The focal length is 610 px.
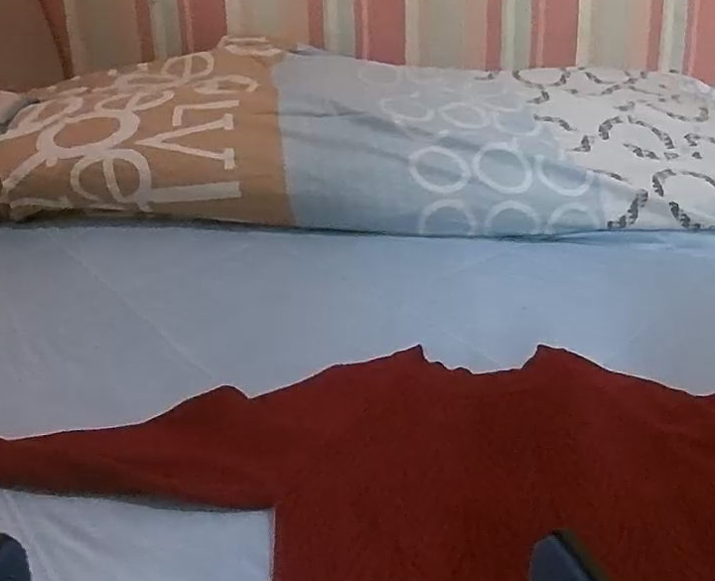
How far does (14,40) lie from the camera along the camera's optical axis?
1.485 metres

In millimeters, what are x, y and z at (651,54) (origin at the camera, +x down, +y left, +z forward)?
(-761, -949, 1689)

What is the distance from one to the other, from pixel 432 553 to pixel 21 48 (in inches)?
69.72

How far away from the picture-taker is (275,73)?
122.1cm

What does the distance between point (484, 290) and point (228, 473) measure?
441 millimetres

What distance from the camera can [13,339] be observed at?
689 mm

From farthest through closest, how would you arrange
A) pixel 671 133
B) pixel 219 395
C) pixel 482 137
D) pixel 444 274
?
pixel 671 133, pixel 482 137, pixel 444 274, pixel 219 395

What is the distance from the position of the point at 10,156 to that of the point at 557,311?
93.7 centimetres

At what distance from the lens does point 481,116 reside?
3.373 feet

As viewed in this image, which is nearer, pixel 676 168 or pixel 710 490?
pixel 710 490

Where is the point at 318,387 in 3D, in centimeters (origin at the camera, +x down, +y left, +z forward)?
(9.7, 3.9, 60.9)

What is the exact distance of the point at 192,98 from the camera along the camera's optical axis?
1007 mm

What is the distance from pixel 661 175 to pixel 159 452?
898 millimetres

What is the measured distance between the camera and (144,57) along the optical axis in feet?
5.765

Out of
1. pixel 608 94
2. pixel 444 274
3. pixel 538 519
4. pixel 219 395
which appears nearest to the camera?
pixel 538 519

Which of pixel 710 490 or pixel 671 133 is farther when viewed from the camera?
pixel 671 133

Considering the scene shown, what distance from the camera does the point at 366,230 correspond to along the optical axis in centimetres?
94.4

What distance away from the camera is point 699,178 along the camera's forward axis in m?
0.951

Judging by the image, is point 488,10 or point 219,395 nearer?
point 219,395

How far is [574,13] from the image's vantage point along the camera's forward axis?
165.0cm

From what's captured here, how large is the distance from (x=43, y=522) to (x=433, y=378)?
1.315 feet

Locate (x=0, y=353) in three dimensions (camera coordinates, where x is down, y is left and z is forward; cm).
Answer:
(7.0, 43.8, 66.1)

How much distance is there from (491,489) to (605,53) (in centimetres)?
165.5
